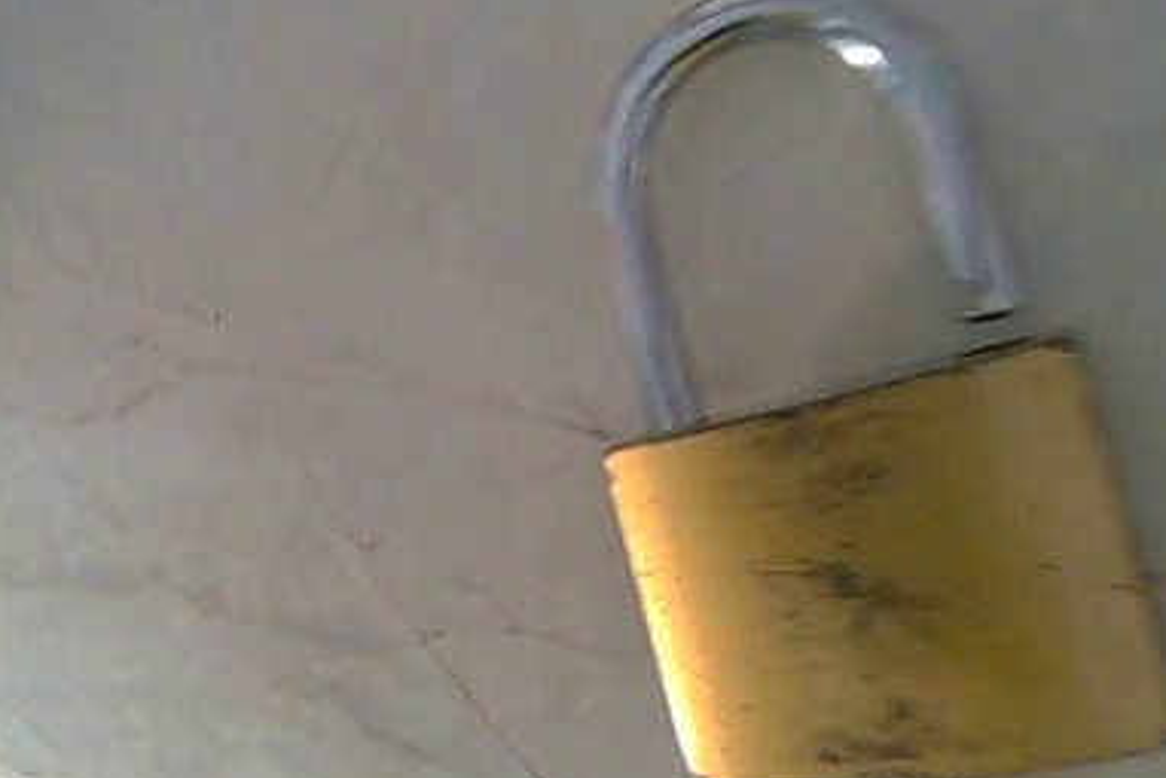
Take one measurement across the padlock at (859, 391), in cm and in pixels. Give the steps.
True size ≈ 4.6 cm
Edges: (608, 459), (1067, 335)
Size in pixels = √((1067 − 608)² + (459 − 335)²) = 475 px
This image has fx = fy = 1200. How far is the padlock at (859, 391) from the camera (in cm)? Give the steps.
Distance from the camera = focal length × true size / size in pixels = 1200 × 4.6 / 475 = 11.6 cm
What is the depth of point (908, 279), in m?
0.13
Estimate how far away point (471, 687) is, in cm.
16.3
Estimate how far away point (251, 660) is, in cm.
18.2
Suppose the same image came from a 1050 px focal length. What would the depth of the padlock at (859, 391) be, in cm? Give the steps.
Distance from the camera = focal length × true size / size in pixels = 1050 × 4.6 / 475 = 10.2 cm
